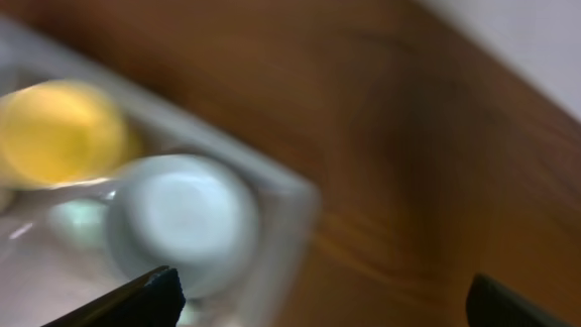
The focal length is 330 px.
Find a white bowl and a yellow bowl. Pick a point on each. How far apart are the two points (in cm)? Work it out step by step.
White bowl: at (183, 224), depth ≈ 32.9 cm
Yellow bowl: at (64, 129), depth ≈ 23.7 cm
Offset in the image plane ≈ 9.6 cm
Depth offset = 32.9 − 23.7 = 9.2 cm
Total distance = √(offset in the image plane² + depth offset²) = √(9.6² + 9.2²) = 13.3 cm
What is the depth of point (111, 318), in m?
0.069
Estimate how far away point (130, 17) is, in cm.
32.7
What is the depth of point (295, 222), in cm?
36.0
